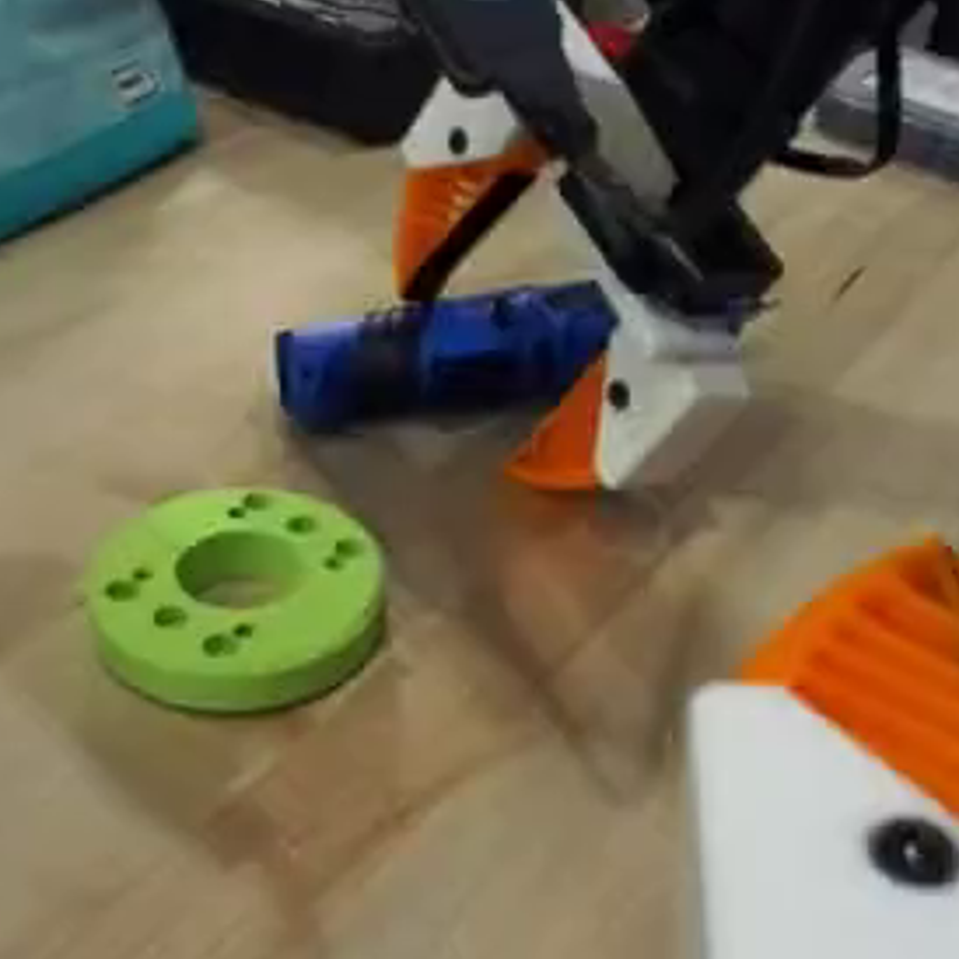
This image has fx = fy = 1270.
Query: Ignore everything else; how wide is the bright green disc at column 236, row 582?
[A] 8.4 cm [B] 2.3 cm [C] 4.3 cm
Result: A
